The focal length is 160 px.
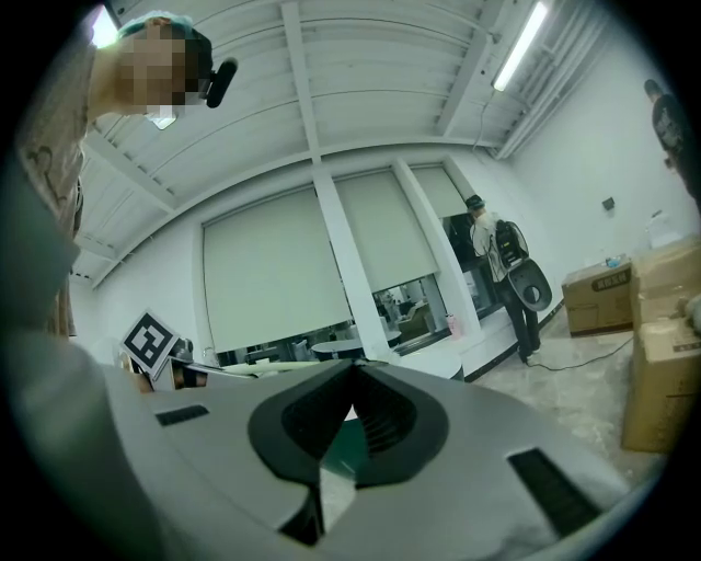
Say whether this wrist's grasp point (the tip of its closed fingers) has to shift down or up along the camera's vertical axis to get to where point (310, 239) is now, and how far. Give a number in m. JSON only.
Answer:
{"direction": "up", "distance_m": 0.452}

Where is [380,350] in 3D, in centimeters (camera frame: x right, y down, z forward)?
(24.3, 59.0, 129.3)

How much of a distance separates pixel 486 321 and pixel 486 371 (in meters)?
0.527

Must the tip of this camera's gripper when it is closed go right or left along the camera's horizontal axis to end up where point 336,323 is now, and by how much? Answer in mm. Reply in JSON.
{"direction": "left", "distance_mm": 124}

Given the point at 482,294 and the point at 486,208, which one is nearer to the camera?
the point at 486,208

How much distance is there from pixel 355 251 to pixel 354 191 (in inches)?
32.51

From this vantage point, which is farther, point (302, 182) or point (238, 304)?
point (302, 182)

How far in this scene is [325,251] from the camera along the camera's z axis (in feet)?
5.269

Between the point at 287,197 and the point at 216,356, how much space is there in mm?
1948

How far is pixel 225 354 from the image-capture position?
1520 millimetres

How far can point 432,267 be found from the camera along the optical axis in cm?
160.0

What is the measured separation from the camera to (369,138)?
1.538 meters

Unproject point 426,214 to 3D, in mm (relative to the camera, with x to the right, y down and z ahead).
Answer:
(772, -661, 1549)

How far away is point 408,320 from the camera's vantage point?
168.5 centimetres

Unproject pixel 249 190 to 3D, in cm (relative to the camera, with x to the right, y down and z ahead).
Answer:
(-115.8, -100.6, 157.7)

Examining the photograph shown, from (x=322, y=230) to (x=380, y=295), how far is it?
0.906 m

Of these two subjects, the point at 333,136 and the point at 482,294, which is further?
the point at 482,294

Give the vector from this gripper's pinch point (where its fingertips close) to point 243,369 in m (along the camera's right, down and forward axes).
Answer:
(-0.156, 0.086, 0.101)

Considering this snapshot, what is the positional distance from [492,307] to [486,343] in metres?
0.660

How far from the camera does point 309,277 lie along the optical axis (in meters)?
1.551

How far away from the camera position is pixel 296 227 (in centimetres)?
165.9

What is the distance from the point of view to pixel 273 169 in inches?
64.35

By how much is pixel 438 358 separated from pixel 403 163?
6.700ft

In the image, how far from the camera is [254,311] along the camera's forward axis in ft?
4.851

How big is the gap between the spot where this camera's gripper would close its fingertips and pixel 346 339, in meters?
1.619
